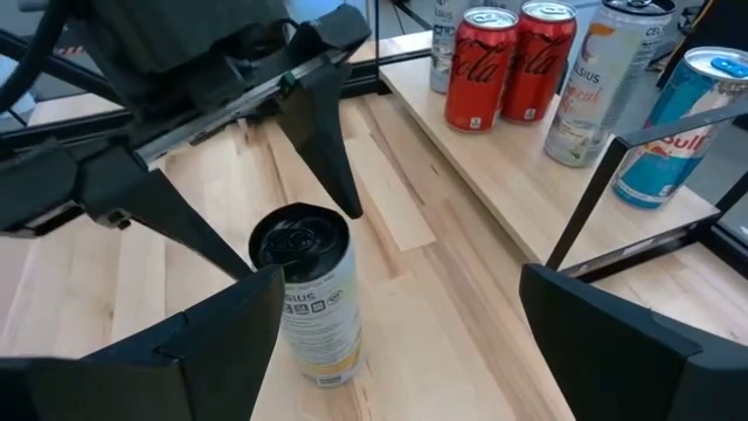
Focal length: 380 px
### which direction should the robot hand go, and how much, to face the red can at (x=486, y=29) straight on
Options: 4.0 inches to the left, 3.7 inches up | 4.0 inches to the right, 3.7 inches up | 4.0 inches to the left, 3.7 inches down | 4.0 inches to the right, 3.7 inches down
4.0 inches to the right, 3.7 inches up

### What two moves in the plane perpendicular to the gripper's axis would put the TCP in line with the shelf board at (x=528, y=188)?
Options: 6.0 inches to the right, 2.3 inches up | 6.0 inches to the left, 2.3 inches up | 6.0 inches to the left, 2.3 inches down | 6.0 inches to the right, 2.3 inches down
6.0 inches to the right, 2.3 inches down

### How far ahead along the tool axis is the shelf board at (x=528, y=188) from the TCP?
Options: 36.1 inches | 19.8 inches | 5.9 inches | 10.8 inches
10.8 inches

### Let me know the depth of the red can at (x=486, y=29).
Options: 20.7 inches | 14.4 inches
14.4 inches

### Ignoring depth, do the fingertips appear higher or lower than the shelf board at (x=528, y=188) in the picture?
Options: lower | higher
lower

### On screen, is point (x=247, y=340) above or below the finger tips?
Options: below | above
below

